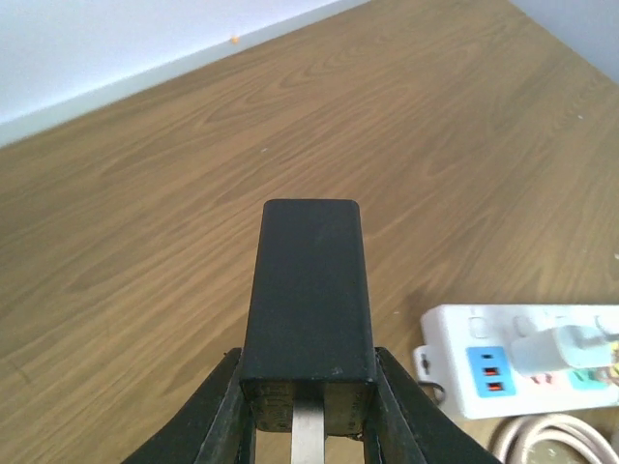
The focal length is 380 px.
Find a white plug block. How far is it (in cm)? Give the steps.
Position in the image: (476, 345)
Opposite edges: (515, 305), (515, 415)
Span in the image = 415 - 305 = 110 px
Physical span: about 8.2 cm
Depth = focal length * physical span / span in the image = 380 * 8.2 / 110 = 28.3 cm
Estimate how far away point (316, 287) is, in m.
0.079
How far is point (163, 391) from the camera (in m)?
0.233
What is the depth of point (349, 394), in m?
0.070
